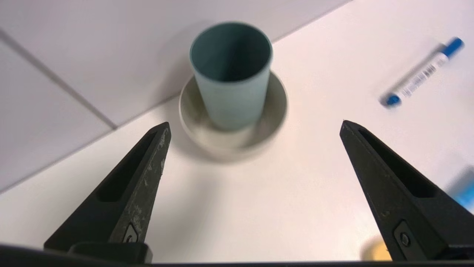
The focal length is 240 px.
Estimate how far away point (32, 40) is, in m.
0.184
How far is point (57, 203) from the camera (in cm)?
27.8
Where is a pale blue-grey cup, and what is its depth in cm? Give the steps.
Pixel: (231, 53)
Edges: (222, 23), (251, 124)
Size in the image = √((251 − 222)² + (124 − 23)²) = 105 px
Physical size ≈ 11.6 cm
Distance = focal length × physical size ÷ size in the image = 240 × 11.6 ÷ 105 = 26.5 cm
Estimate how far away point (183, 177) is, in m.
0.283
